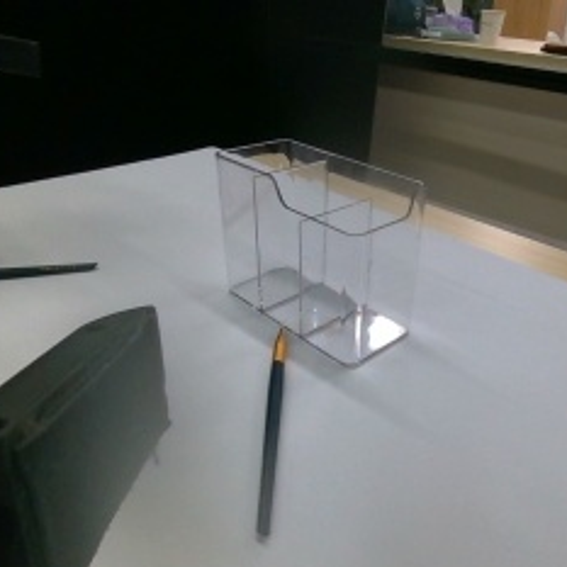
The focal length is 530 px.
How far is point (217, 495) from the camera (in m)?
0.227
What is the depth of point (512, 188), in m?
1.587
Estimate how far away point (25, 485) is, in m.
0.053
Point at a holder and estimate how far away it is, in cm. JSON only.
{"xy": [320, 249], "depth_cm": 28.6}
